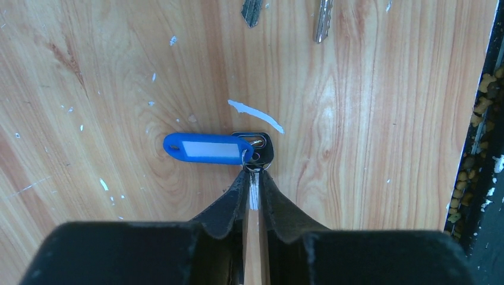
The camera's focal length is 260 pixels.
(1) A vertical partition drawn in the image halfway between the blue plastic tag at (193, 148) and the silver key at (323, 13) splits the picture in two. Which part holds the blue plastic tag at (193, 148): right or left?
Solution: left
(2) Pushing the blue plastic tag at (193, 148) over toward the silver key at (323, 13): left or right, camera view?
Solution: right
